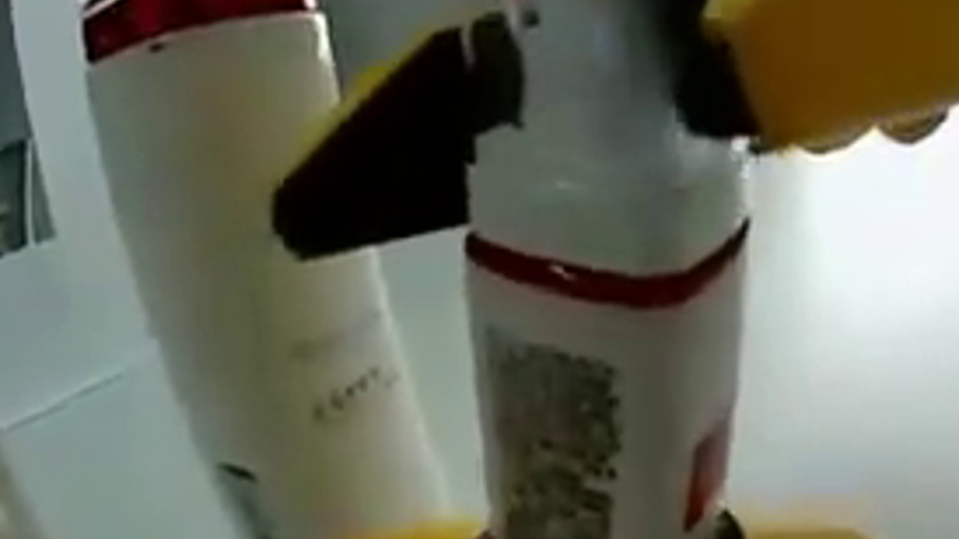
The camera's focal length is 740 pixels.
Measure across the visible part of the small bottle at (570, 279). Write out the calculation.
Actual size ≈ 2.9 cm
Opposite edges: (467, 281), (739, 276)
Size in the image = √((739 − 467)² + (281 − 276)²) = 272 px
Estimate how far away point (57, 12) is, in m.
2.07
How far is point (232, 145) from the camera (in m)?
0.11
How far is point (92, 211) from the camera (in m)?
2.18
